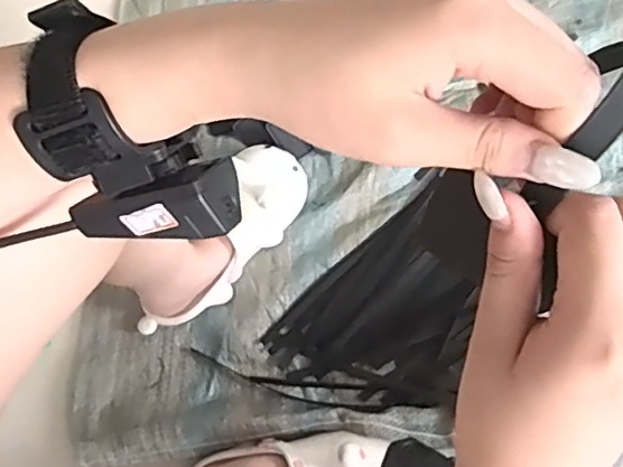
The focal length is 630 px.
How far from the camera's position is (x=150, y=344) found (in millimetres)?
770

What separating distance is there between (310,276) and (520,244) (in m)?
0.599

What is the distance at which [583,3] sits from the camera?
840 millimetres

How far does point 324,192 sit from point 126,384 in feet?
1.070

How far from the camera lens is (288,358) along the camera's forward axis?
762mm

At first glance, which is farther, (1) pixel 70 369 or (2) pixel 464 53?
(1) pixel 70 369

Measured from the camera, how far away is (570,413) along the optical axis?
181mm

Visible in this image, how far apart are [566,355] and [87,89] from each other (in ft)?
0.585

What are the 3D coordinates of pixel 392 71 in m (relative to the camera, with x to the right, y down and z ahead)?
(0.023, -0.046, 0.174)

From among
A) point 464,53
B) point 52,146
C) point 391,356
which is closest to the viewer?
point 464,53

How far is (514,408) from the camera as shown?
0.633 feet

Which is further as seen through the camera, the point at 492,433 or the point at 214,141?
the point at 214,141

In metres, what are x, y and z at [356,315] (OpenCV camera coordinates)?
(0.055, 0.096, 0.746)

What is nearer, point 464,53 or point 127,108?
point 464,53

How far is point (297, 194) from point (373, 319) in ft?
0.575

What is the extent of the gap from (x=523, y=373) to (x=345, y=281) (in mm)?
580

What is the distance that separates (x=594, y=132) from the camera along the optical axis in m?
0.174

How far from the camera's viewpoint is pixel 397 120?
18.2cm

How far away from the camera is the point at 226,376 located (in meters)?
0.761

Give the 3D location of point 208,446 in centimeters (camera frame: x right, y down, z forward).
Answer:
(-11.2, 23.6, 72.6)

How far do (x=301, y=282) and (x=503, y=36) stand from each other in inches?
24.87

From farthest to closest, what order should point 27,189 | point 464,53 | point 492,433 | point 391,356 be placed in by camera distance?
point 391,356 → point 27,189 → point 492,433 → point 464,53

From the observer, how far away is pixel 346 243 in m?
0.785
